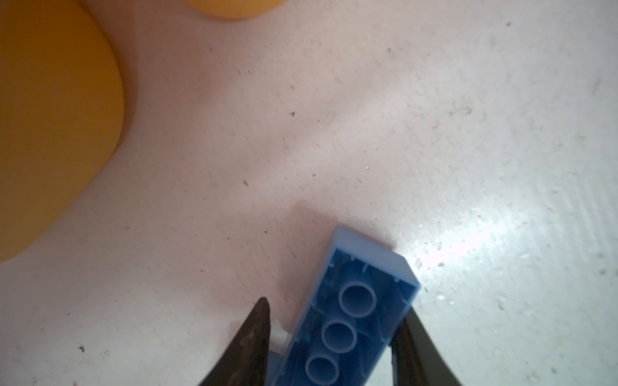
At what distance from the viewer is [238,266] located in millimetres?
108

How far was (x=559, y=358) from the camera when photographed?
0.305 feet

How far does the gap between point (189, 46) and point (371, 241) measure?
11.1cm

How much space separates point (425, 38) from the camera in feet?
0.263

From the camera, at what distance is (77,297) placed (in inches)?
4.96

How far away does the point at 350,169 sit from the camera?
3.62 inches

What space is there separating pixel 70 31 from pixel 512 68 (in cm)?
15.6

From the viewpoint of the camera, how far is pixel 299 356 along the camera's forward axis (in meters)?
0.089

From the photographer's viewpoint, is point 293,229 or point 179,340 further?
point 179,340

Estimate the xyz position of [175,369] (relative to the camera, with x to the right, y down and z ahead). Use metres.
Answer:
(-0.078, 0.097, 0.124)

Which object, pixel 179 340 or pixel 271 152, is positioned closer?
pixel 271 152

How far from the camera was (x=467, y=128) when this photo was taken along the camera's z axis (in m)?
0.083

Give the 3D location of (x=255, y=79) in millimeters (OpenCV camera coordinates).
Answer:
(-24, -43, 91)

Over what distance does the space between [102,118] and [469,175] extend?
14.9cm

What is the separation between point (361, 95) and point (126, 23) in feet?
0.352

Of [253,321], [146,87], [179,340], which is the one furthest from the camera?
[179,340]

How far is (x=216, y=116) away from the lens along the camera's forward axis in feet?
0.316
